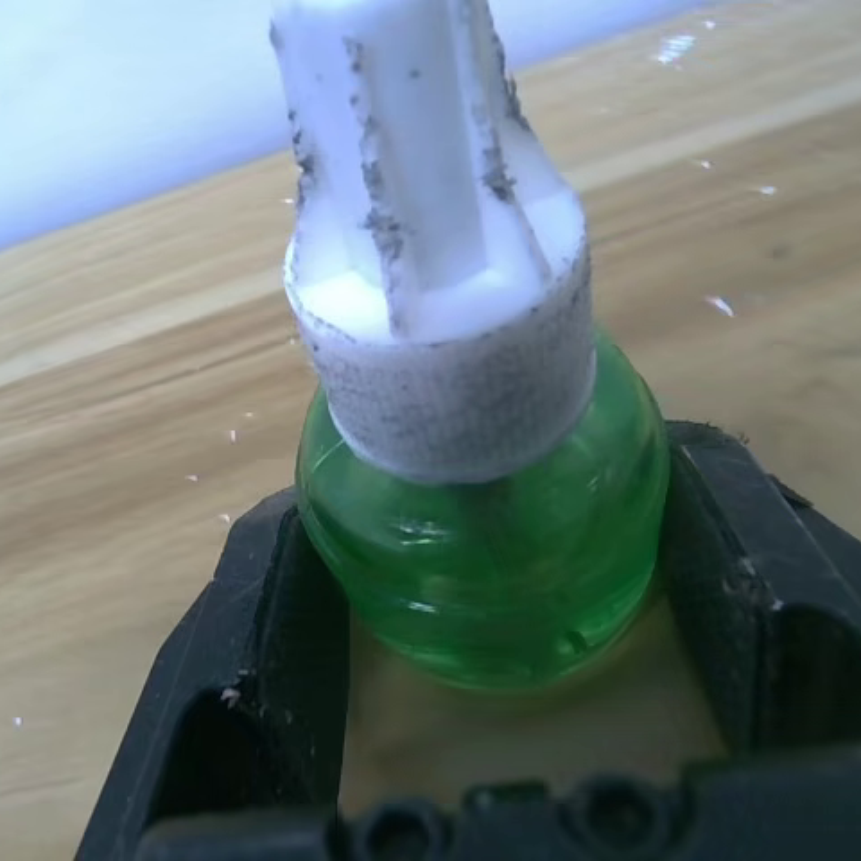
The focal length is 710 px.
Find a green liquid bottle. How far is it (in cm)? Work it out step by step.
Pixel: (503, 582)
Endpoints: (325, 559), (664, 490)
Apparent span = sqrt((664 - 325)**2 + (559 - 490)**2) = 346 px
Real span ~ 3.7 cm
Distance from the camera = focal length * real span / apparent span = 710 * 3.7 / 346 = 7.6 cm
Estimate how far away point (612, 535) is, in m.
0.073
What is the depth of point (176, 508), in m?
0.126
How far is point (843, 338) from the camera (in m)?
0.109
